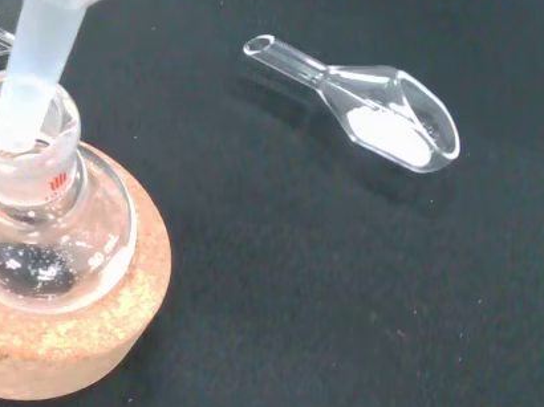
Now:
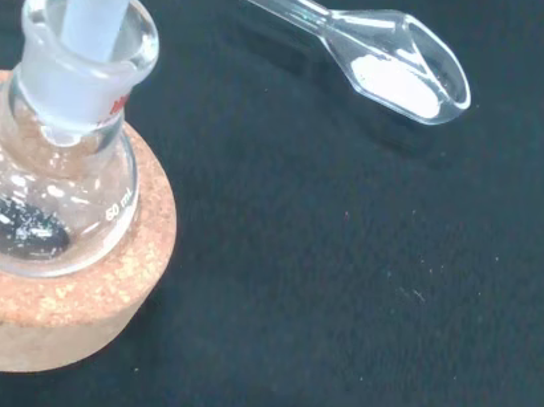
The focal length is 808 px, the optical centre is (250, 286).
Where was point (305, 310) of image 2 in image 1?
[292, 348]
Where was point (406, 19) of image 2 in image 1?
[398, 75]
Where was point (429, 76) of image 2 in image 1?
[418, 127]
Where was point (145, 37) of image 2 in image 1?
moved
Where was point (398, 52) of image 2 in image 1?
[390, 105]
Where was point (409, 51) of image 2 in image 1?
[399, 104]
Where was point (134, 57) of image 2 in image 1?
moved
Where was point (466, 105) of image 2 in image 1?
[454, 155]
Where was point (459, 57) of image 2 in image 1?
[450, 110]
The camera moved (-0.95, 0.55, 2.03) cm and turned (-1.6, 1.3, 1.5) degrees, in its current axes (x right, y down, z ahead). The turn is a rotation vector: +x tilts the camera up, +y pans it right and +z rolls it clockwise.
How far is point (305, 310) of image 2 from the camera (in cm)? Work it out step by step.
Same point in image 1: (292, 348)
Lens distortion: small
Without the rotation = (292, 348) rotated by (1.6, -1.3, -1.5) degrees = (275, 324)
Disparity in x = 275 − 305 = -30 px
Pixels from centre = 275 − 250 = 25 px
Depth = (focal length × move right − pixels from centre × move ahead) / disparity = (808 × (-0.95) − 25 × 2.03) / (-30) = (-767.6 − 50.75) / (-30) = -818.35 / (-30) = 27.3 cm
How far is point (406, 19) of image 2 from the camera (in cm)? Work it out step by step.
Same point in image 1: (398, 75)
Lens distortion: small
Without the rotation = (398, 75) rotated by (1.6, -1.3, -1.5) degrees = (374, 48)
Disparity in x = 374 − 406 = -32 px
Pixels from centre = 374 − 250 = 124 px
Depth = (focal length × move right − pixels from centre × move ahead) / disparity = (808 × (-0.95) − 124 × 2.03) / (-32) = (-767.6 − 251.72) / (-32) = -1019.32 / (-32) = 31.9 cm
